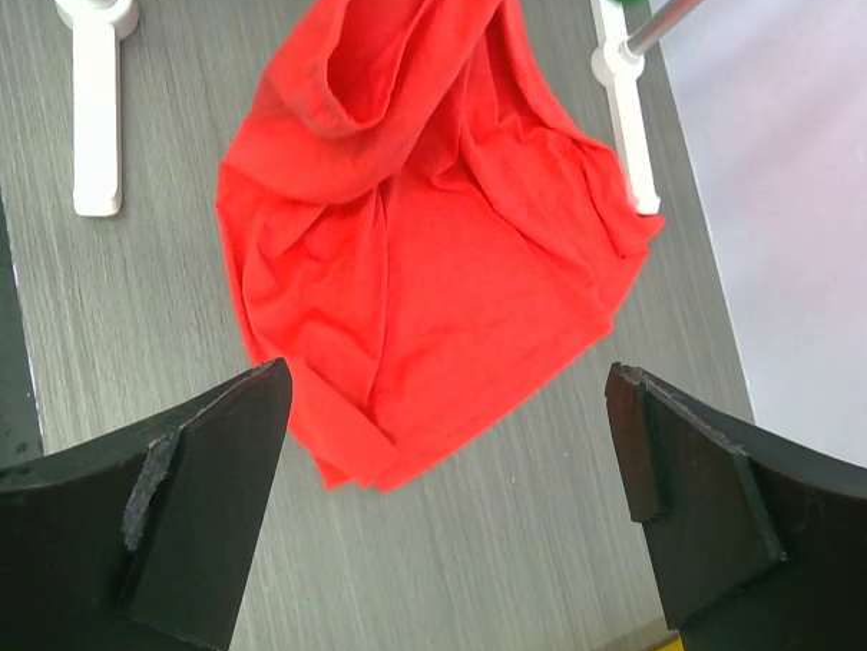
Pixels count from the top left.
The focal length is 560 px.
**Question:** Where is the red fabric near (x=432, y=240) left-right relative to the gripper fingers, and how far?
**Answer:** It comes to 2.7cm left.

**Question:** Moving forward 40cm along where it's aimed, does the hand stay short of the red fabric near (x=432, y=240)?
**Answer:** No.

